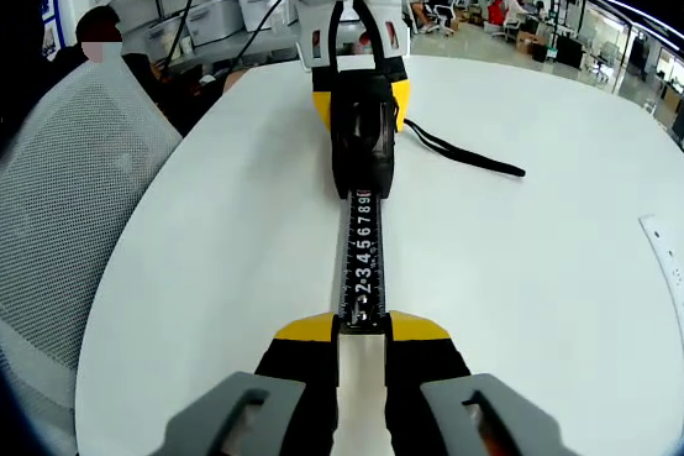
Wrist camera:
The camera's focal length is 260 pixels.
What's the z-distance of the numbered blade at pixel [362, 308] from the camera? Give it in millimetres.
118 millimetres.
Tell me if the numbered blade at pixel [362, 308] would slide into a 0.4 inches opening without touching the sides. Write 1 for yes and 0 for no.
0
